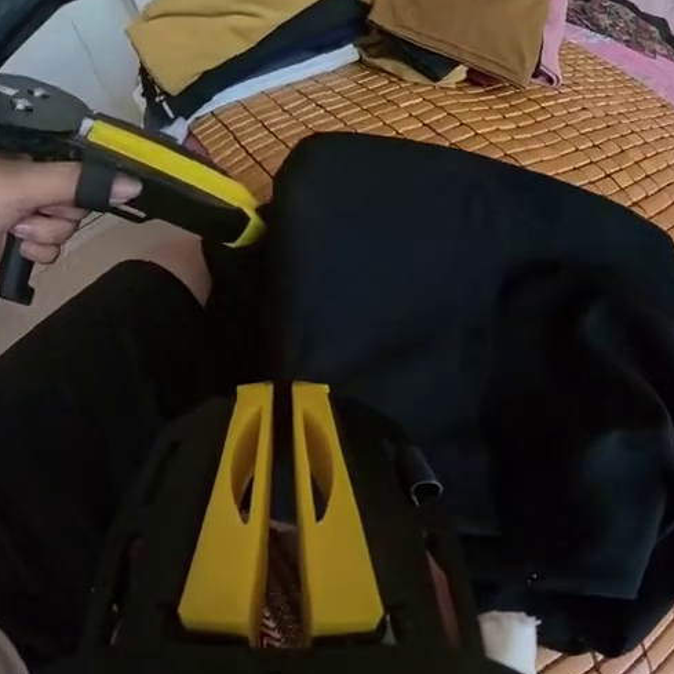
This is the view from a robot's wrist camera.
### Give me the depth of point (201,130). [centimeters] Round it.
48 centimeters from the camera.

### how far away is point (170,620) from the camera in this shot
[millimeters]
That's 49 millimeters.

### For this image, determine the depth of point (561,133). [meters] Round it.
Depth: 0.44 meters.

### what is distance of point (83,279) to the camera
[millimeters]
Somewhere near 1107 millimeters.

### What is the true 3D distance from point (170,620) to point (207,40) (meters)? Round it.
Looks like 0.58 meters.

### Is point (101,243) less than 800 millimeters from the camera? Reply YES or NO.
NO

